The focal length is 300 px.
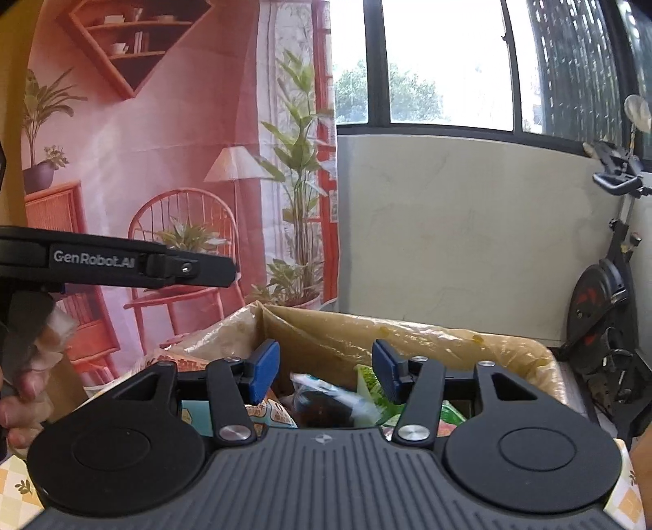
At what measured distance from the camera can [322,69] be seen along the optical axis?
1.12 m

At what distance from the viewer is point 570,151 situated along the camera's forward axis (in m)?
1.06

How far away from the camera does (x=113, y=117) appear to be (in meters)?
0.68

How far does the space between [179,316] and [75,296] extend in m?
0.40

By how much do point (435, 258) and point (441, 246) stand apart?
72 mm

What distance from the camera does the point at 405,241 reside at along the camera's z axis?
1490mm

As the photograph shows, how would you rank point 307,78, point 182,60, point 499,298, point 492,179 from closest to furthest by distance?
point 182,60, point 307,78, point 492,179, point 499,298

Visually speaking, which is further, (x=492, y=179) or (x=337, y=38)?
(x=337, y=38)

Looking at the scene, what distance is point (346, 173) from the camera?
1502 millimetres

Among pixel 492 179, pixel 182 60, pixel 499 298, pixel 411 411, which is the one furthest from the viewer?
pixel 499 298

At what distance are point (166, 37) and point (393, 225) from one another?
131.0 centimetres

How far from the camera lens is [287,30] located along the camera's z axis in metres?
0.96

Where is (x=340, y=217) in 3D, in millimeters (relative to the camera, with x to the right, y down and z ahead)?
(89, -265, 1585)

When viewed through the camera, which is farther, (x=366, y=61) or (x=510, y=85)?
(x=366, y=61)

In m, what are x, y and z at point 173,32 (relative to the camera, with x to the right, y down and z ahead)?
(-0.505, -0.793, 0.697)

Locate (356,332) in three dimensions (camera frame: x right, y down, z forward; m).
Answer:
(0.030, 0.059, 0.274)

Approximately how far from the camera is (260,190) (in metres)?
1.10

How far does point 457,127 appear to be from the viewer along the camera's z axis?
1.32 metres

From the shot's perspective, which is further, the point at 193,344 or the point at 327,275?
the point at 327,275

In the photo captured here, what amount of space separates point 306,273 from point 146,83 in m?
0.99

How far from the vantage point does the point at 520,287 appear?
1.32 meters

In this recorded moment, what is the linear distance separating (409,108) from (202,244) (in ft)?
4.05

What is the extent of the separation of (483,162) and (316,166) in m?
0.78
